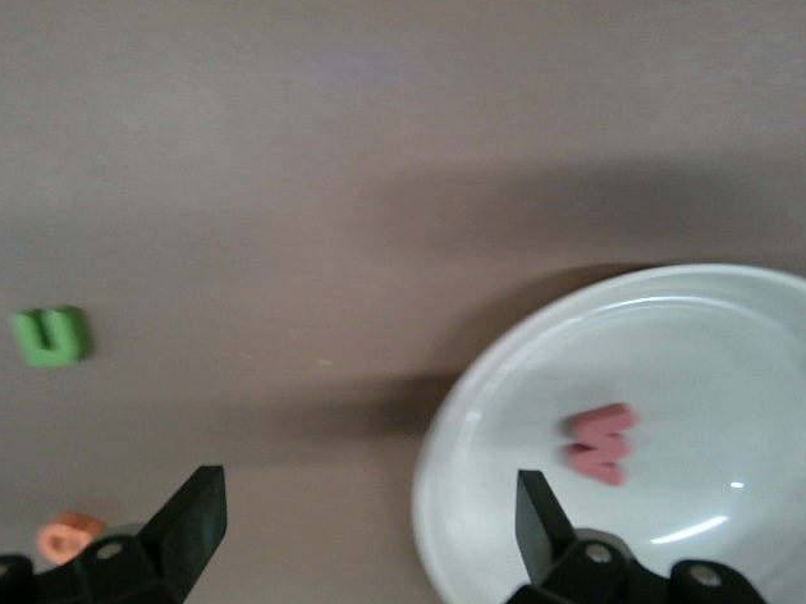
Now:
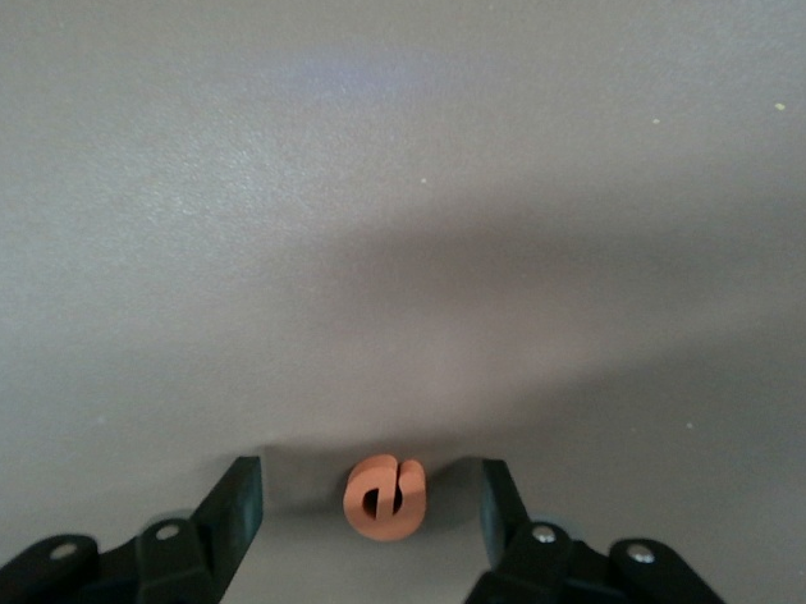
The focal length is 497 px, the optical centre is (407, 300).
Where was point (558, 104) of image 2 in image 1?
[184, 332]
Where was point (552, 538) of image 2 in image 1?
on the gripper
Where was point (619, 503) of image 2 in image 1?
[223, 565]
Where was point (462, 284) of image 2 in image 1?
[123, 425]
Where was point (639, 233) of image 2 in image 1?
[235, 416]
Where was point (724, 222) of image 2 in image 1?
[289, 419]
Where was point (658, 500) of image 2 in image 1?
[247, 567]
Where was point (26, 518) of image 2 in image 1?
out of view
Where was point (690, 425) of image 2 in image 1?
[267, 529]
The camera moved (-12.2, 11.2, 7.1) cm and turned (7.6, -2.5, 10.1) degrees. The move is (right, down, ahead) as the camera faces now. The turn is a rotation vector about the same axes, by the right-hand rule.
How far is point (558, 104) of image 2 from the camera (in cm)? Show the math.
Same point in image 1: (184, 332)
Lens distortion: small
With the camera's turn undone = (184, 332) rotated by (-7.6, 2.5, -10.1) degrees = (220, 435)
Shift in x = 220 − 558 = -338 px
Pixels from centre = 220 − 407 = -187 px
Depth = (focal length × move right − pixels from centre × move ahead) ÷ shift = (497 × (-12.2) − (-187) × 7.1) ÷ (-338) = (-6063.4 − (-1327.7)) ÷ (-338) = -4735.7 ÷ (-338) = 14.0 cm
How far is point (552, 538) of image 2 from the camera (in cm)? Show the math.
Same point in image 1: it moves with the camera, so can't triangulate
Estimated depth ≈ 10.8 cm
